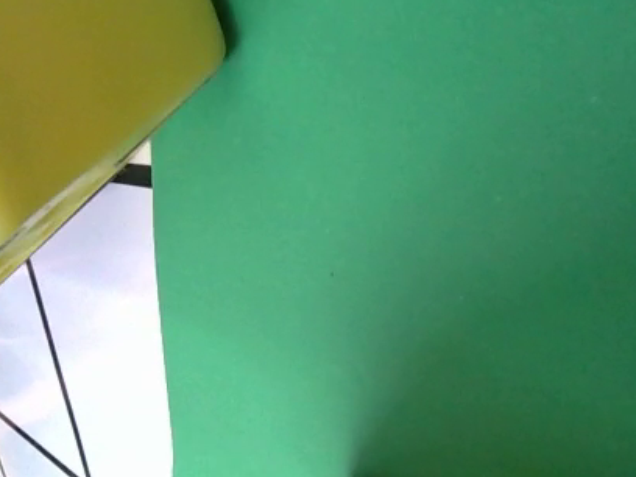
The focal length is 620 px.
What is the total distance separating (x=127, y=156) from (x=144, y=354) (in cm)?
5.6

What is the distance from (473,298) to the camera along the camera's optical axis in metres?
0.069

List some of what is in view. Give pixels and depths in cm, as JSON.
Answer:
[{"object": "sheet", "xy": [513, 228], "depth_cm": 6.3}]

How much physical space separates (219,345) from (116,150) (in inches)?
1.81

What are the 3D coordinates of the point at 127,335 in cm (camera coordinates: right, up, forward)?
(-4.1, -2.1, 13.2)

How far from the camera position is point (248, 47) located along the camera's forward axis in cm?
8.3

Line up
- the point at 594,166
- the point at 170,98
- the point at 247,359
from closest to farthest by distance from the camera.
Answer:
the point at 594,166 → the point at 170,98 → the point at 247,359

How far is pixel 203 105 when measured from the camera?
92mm

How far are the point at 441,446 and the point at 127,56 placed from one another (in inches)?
2.38

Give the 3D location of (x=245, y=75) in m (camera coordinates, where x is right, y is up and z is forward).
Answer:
(-0.010, 0.021, 0.085)

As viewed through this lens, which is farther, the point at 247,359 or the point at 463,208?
the point at 247,359

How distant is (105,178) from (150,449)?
0.078 m

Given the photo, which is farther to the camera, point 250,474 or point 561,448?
point 250,474

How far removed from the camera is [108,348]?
14.2 cm

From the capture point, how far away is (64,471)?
197mm

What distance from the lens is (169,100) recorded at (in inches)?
3.01

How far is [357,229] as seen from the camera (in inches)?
3.07

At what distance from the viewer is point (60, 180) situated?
2.58 inches
